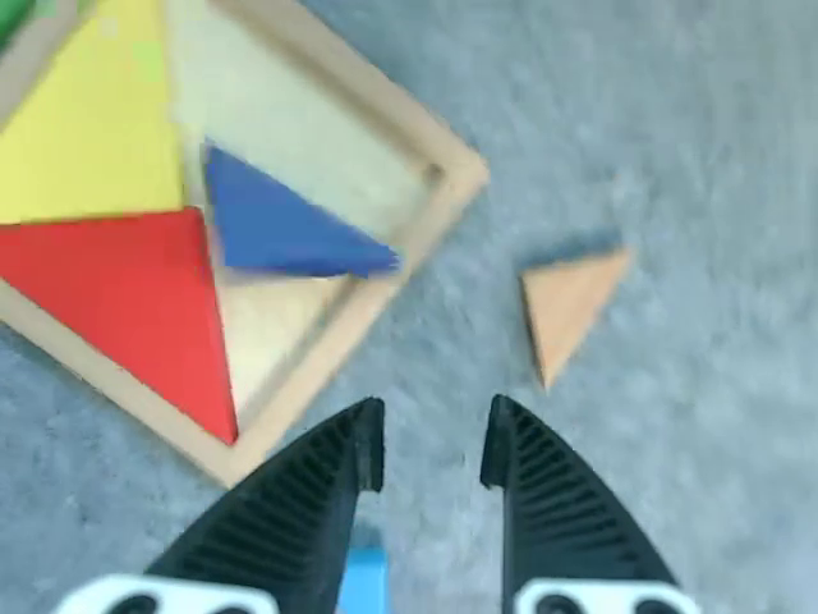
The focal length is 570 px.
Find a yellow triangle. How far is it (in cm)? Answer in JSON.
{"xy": [90, 147], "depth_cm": 15.9}
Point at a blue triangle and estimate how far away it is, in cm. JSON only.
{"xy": [325, 248], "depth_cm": 14.8}
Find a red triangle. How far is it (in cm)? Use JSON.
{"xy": [125, 282], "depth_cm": 16.3}
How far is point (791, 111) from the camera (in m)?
0.179
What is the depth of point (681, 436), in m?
0.187
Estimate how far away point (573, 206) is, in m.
0.178
